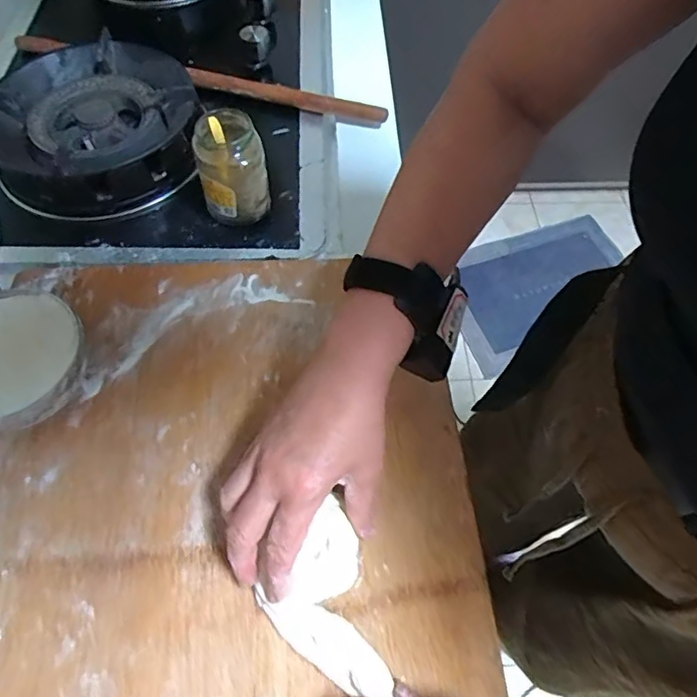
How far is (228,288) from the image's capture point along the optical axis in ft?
1.695

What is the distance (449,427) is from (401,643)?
0.496ft

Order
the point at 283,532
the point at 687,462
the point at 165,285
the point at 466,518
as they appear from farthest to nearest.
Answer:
the point at 165,285 → the point at 466,518 → the point at 283,532 → the point at 687,462

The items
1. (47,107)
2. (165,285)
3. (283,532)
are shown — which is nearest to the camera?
(283,532)

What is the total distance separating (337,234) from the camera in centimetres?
57.3

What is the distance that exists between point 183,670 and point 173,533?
0.084 meters

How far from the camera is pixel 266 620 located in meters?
0.396

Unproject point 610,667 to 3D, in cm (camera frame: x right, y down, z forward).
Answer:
(23.7, 28.6, 53.8)

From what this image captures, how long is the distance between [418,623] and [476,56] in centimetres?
37.5

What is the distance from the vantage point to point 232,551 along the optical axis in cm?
36.2

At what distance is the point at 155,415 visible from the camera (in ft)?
1.486

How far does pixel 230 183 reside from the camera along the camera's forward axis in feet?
1.651

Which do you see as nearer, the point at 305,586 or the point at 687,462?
the point at 687,462

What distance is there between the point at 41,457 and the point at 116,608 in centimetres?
12.9

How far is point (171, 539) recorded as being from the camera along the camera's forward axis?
1.352ft

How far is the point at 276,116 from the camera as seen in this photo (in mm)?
646

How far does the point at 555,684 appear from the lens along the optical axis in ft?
2.229

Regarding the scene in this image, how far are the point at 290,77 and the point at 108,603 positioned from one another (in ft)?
2.676

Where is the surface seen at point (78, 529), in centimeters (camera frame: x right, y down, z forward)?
(-19.5, 12.9, 41.0)

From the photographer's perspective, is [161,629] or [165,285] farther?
[165,285]

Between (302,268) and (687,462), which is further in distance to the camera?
(302,268)

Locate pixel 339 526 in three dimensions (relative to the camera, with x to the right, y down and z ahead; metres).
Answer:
(-0.007, 0.124, 0.405)

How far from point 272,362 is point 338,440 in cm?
15.1
